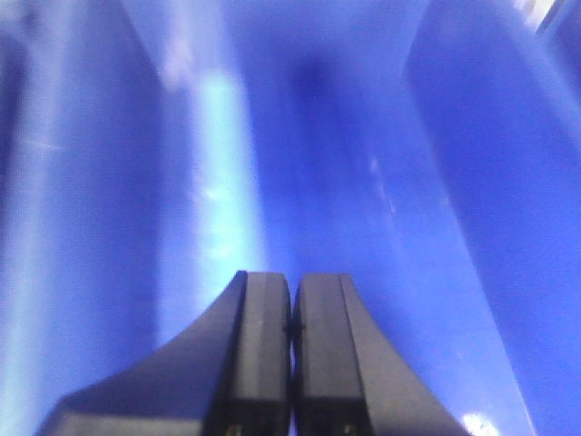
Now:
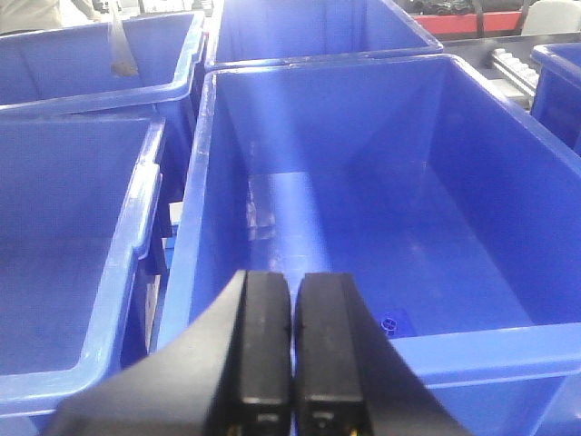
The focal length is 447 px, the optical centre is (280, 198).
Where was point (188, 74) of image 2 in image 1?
out of view
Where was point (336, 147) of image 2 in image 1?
[283, 54]
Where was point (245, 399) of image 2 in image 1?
moved
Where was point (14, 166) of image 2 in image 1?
out of view
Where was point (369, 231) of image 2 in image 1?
[320, 187]
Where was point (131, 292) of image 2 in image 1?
out of view
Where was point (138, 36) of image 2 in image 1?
out of view
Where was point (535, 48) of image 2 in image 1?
out of view
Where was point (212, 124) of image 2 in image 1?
[72, 65]
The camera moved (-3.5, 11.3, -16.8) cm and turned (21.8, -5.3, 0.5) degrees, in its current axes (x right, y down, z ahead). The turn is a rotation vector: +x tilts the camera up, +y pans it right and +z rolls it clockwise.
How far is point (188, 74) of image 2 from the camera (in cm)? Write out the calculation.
In image 1: out of view, so can't triangulate
Estimated depth ≈ 55.0 cm
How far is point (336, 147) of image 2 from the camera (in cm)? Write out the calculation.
In image 1: (283, 54)
Lens distortion: small
Without the rotation = (283, 54) rotated by (-21.8, 5.3, -0.5) degrees = (323, 228)
Parallax in y = 228 - 147 = 81 px
Pixels from centre = 228 - 198 = 30 px
Depth = (focal length * move down - pixels from centre * move ahead) / parallax = (447 * 11.3 - 30 * (-16.8)) / 81 = (5051.1 - (-504)) / 81 = 5555.1 / 81 = 68.6 cm
